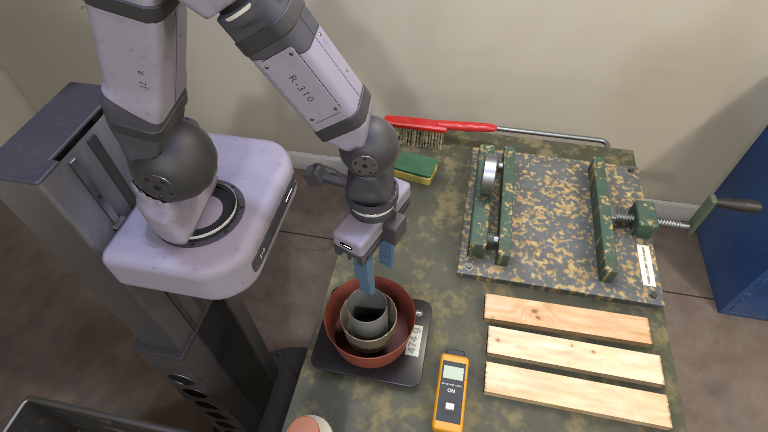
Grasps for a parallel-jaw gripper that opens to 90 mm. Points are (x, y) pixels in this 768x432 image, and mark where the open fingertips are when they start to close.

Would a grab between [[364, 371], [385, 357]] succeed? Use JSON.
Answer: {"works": false, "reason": "finger_hits_object"}

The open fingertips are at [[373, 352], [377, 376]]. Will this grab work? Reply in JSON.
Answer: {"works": true}

